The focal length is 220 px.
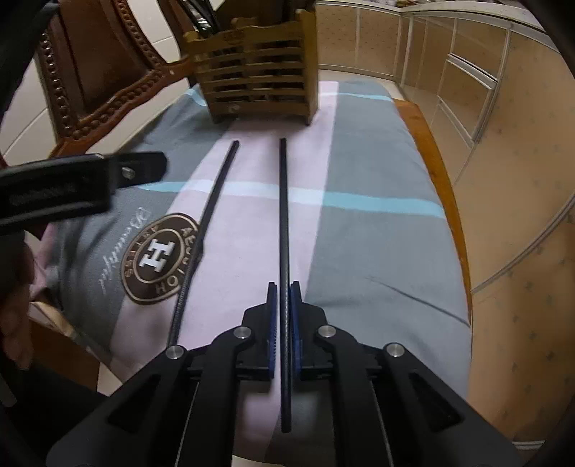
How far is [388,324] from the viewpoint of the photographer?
98mm

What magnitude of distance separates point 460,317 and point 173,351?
0.469 ft

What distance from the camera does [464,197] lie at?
1.777 ft

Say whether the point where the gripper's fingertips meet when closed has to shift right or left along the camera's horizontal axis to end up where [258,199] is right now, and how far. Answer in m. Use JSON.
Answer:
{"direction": "left", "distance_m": 0.020}

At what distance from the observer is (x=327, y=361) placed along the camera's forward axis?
2.68 inches

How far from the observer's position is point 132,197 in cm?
18.9

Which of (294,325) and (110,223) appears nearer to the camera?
(294,325)

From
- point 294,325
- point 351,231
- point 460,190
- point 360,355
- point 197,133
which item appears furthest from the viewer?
point 460,190

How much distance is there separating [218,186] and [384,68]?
2.186m

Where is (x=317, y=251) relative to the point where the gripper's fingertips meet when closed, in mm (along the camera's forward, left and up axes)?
(3, -18, 26)

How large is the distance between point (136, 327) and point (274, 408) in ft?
0.331

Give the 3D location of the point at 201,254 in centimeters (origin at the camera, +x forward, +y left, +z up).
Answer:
(13.9, 5.6, -1.4)

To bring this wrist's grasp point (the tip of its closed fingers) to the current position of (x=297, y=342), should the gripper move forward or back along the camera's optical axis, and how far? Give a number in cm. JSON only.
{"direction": "back", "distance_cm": 5.2}

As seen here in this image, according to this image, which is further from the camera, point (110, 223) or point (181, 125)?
point (181, 125)

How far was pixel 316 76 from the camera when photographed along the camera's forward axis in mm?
203

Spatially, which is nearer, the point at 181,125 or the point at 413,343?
the point at 413,343

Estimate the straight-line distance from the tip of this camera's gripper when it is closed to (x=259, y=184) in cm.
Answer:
9.0

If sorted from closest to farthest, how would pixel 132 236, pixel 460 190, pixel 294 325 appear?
pixel 294 325 < pixel 132 236 < pixel 460 190

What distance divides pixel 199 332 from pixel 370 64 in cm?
226.7

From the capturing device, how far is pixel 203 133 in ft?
0.797

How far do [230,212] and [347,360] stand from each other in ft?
0.417

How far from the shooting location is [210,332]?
0.353 ft

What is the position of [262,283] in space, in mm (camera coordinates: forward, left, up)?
(123, 13, -28)

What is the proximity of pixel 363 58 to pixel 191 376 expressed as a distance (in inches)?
89.68

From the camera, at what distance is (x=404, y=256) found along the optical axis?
0.119m

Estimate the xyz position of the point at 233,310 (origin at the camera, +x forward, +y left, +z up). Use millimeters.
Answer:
(115, 29, -42)

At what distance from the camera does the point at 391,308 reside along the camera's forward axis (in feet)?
0.338
